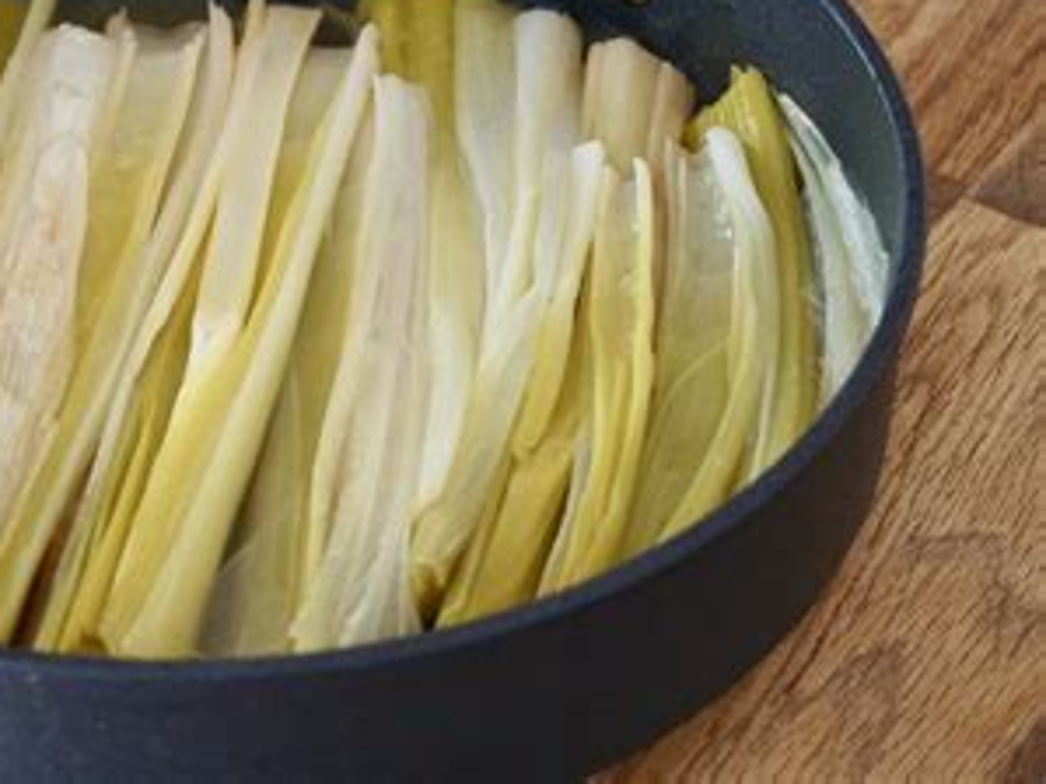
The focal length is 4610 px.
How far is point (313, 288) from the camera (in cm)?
98.3
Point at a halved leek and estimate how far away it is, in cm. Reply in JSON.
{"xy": [229, 418], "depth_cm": 94.4}
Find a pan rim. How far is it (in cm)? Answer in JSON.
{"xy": [197, 666], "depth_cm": 81.7}
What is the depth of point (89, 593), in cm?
91.1
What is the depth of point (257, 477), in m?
0.941
